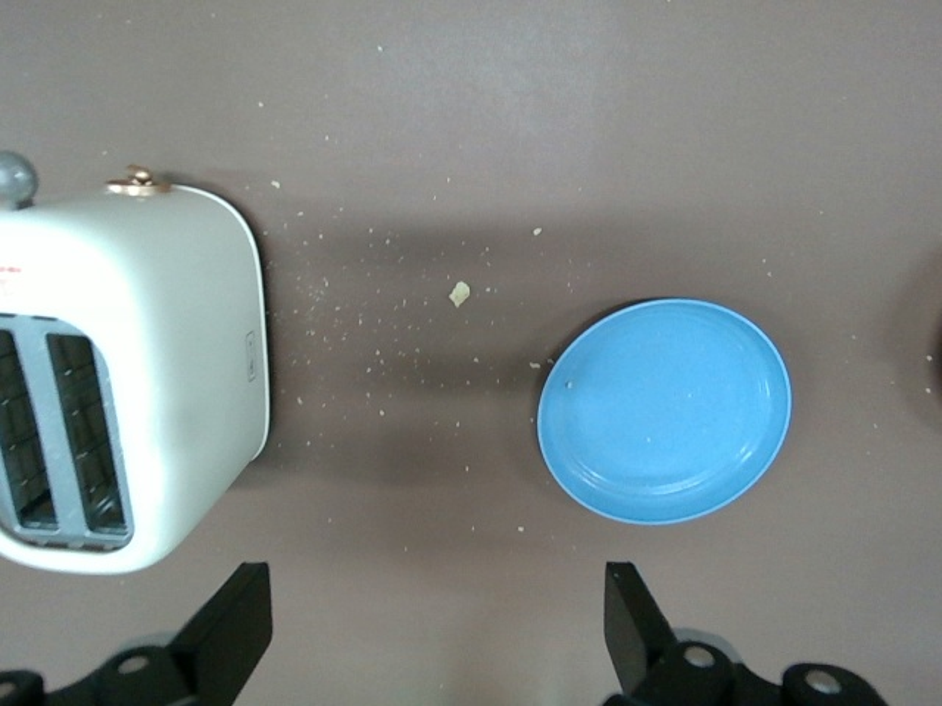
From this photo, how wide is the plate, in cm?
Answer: roughly 19.7 centimeters
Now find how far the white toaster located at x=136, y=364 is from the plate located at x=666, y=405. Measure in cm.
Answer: roughly 37.3 centimeters
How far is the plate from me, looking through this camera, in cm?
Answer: roughly 46.2 centimeters
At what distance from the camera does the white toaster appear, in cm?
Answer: roughly 29.8 centimeters
